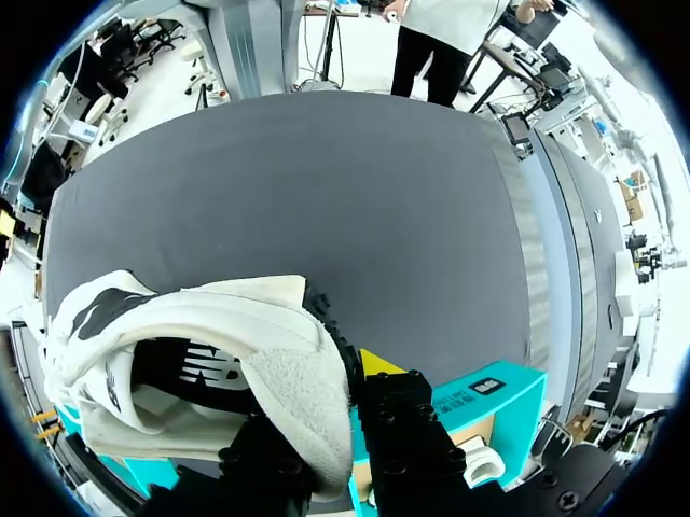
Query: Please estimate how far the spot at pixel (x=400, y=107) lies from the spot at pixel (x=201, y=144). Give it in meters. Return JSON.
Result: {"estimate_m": 0.463}
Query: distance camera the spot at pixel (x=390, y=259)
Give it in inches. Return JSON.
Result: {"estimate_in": 14.9}
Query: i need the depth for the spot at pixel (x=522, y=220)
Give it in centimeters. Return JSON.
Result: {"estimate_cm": 44.7}
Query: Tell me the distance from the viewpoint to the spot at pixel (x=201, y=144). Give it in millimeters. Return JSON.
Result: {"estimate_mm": 363}
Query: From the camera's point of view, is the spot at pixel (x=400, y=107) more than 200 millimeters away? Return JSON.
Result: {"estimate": true}
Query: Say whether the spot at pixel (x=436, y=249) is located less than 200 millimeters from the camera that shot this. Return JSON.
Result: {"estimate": false}
